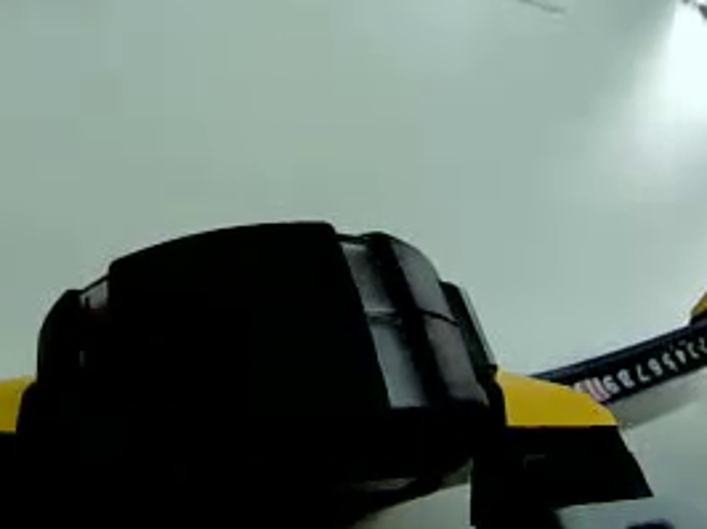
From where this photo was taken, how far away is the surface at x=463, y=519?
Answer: 16.8cm.
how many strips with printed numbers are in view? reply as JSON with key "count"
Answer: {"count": 1}
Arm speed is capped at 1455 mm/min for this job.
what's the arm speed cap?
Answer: 1455 mm/min
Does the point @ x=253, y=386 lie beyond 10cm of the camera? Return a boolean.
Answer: False
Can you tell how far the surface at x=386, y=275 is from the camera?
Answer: 9.3cm.
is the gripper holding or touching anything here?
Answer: A bulky black object with grey panels sits between the yellow parts, but it's too dark to tell whether it's gripped or part of the gripper.
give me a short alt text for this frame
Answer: A bulky dark object with yellow parts on either side fills the lower frame, against a pale grey-green surface.
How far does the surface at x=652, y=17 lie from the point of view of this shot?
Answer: 75.7cm.
